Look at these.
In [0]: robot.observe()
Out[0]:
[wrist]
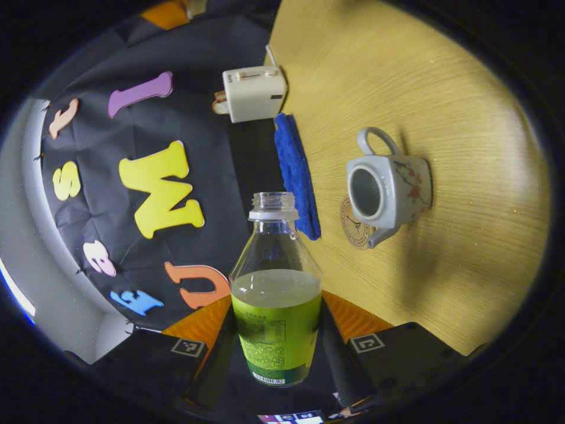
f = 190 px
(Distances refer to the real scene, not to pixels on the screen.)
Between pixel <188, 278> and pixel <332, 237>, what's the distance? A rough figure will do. About 566 millimeters, straight-line.
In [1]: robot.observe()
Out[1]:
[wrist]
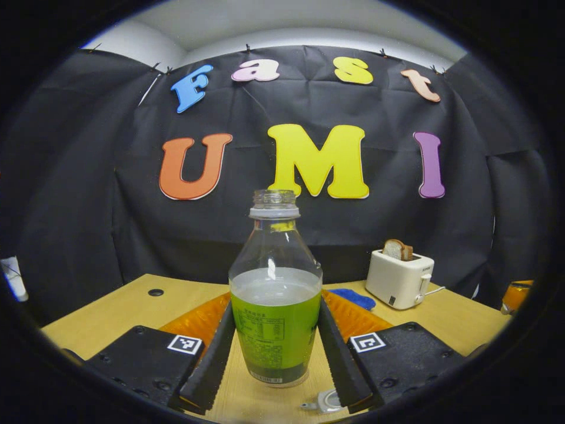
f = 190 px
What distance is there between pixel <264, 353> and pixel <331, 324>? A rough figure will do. 54 millimeters or so.
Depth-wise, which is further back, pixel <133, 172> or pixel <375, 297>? Pixel <133, 172> is the more distant one.
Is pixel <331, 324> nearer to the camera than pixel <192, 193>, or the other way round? Pixel <331, 324> is nearer.
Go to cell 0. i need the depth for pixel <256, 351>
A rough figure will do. The depth is 94 millimeters.
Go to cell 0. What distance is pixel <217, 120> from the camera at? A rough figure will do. About 514 millimeters.
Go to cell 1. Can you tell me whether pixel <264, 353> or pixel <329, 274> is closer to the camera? I'd say pixel <264, 353>.
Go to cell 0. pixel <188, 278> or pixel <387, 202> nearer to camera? Going with pixel <387, 202>.
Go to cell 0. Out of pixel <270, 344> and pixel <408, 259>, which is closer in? Pretty sure it's pixel <270, 344>.
